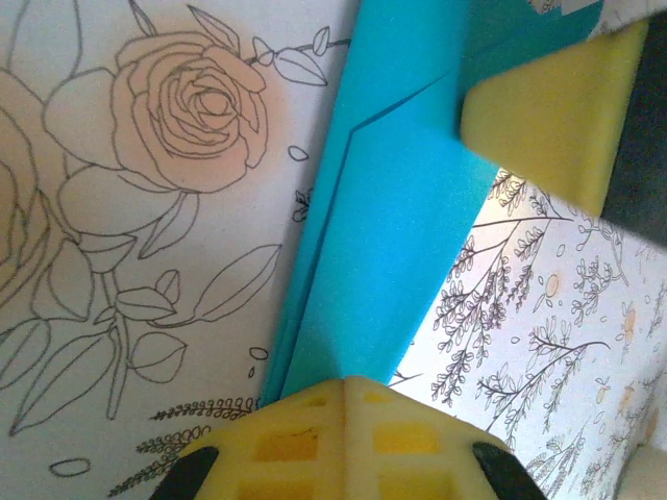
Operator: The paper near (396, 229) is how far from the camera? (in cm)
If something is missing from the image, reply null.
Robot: I'd estimate 9.6 centimeters.
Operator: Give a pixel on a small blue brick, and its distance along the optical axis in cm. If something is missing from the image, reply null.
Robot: null
